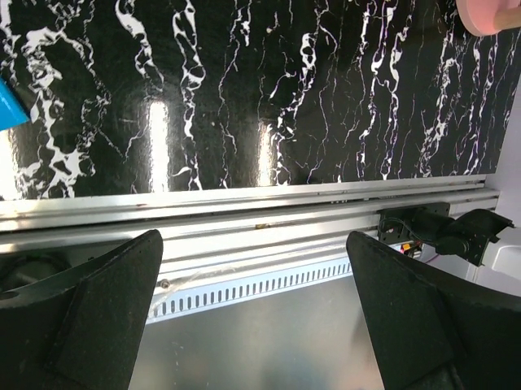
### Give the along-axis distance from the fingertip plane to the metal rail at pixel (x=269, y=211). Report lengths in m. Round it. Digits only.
0.20

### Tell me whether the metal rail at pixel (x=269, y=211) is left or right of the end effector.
right

